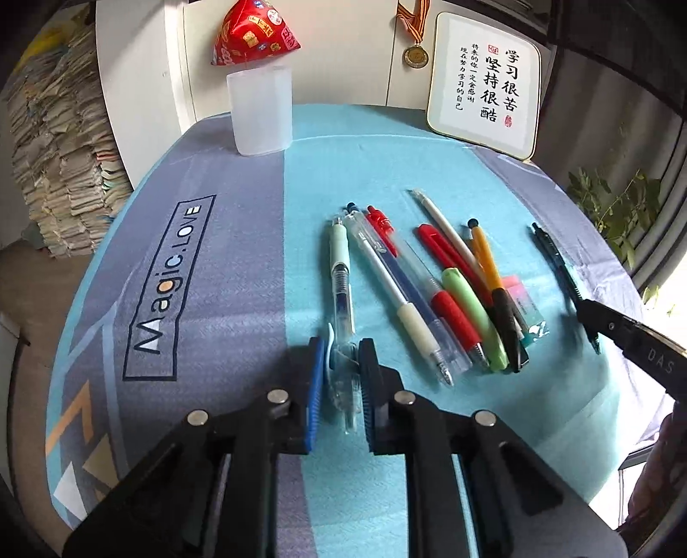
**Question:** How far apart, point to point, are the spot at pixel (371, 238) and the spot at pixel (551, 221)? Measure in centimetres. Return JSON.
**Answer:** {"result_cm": 22.4}

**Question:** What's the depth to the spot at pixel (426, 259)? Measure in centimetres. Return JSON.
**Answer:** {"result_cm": 17.1}

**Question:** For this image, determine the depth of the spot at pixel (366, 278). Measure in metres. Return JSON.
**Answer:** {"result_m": 0.157}

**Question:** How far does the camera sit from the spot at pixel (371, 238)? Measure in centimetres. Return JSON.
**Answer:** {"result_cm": 17.2}

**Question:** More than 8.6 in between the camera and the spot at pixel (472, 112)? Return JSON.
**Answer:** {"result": true}

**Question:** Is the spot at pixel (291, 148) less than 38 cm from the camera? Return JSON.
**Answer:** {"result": true}

